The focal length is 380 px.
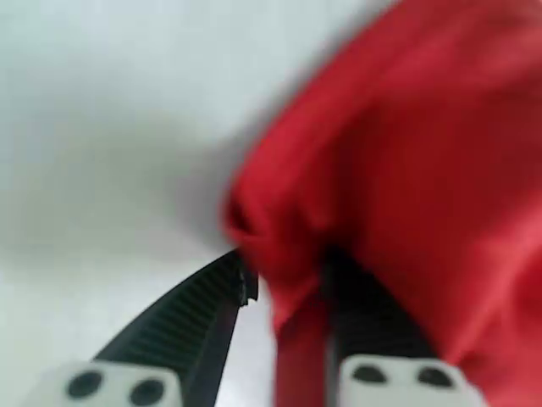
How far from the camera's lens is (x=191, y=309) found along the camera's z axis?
0.100 meters

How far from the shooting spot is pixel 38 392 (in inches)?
2.73

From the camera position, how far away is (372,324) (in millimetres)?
94

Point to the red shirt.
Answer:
(407, 162)

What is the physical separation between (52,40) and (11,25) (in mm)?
11

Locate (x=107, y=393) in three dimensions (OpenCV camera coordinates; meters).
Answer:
(-0.031, 0.035, 0.070)

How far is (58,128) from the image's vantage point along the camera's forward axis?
4.44 inches

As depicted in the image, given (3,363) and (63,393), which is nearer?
(63,393)

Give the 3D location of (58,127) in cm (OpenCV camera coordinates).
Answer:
(-6.5, -2.2, 11.3)

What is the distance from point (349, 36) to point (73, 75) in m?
0.079

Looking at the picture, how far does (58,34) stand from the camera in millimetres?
104

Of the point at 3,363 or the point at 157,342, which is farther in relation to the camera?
the point at 3,363

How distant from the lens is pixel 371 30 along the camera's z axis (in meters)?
0.109

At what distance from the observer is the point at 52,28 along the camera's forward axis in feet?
0.338

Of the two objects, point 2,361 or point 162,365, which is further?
point 2,361

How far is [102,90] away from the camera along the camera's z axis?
4.33 inches

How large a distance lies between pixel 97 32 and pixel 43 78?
0.020 meters
